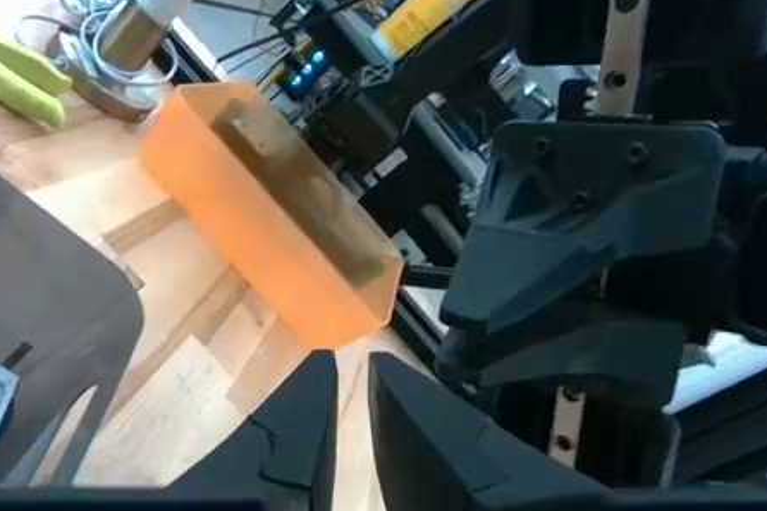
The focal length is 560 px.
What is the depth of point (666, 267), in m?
0.164
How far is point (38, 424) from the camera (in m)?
0.217
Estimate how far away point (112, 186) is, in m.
0.404
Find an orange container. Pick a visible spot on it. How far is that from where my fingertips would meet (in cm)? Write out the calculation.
Where the fingertips would meet: pixel (354, 372), depth: about 11.0 cm
Orange container: pixel (270, 210), depth: about 44.0 cm
Ahead = object depth - fingertip depth = 44.0 - 11.0 = 33.0 cm
Right of the fingertips: about -3.5 cm
Down from the fingertips: about -7.0 cm
Distance = sqrt(ahead^2 + right^2 + down^2) = sqrt(33.0^2 + (-3.5)^2 + (-7.0)^2) = 33.9 cm
